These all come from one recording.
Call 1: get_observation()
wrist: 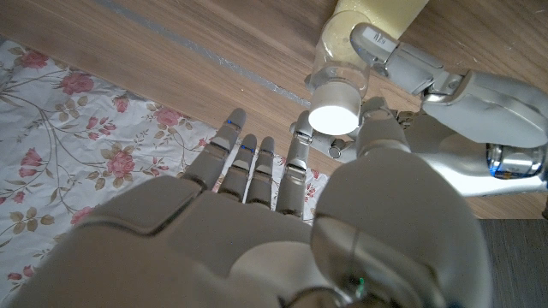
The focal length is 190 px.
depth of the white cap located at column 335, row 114 15.0 centimeters
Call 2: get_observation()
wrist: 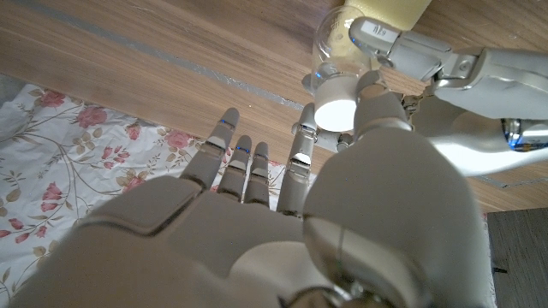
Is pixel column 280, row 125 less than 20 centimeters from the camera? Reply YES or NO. NO
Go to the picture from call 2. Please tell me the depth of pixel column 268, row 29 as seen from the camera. 24.4 centimeters
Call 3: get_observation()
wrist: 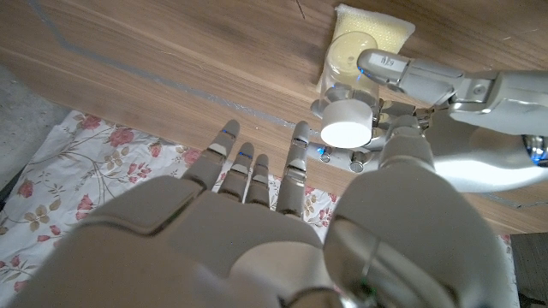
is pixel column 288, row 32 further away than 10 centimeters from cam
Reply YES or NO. YES
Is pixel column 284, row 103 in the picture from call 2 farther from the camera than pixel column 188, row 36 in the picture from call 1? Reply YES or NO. YES
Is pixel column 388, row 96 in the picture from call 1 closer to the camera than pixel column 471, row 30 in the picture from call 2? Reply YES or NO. NO
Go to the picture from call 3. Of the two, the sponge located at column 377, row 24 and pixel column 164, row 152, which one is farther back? Pixel column 164, row 152
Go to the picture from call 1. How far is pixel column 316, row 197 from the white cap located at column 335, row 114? 51.1 centimeters
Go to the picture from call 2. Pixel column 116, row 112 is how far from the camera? 49.6 centimeters
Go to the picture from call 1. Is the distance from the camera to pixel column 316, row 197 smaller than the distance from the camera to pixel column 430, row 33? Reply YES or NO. NO
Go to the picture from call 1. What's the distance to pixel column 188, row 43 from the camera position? 30.3 centimeters
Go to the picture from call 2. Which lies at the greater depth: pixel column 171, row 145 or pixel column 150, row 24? Pixel column 171, row 145
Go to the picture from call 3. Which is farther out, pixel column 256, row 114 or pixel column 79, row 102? Pixel column 79, row 102
